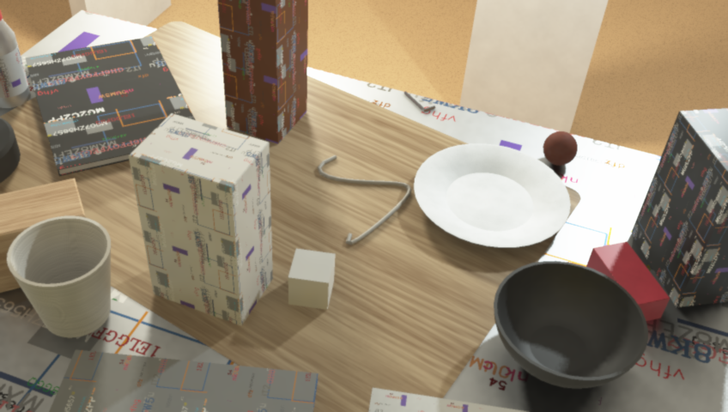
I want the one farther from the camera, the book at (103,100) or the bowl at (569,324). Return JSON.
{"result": "book"}
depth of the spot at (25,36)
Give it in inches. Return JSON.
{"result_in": 106}
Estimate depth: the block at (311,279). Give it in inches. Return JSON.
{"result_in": 29}
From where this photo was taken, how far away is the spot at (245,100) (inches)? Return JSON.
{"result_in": 36}
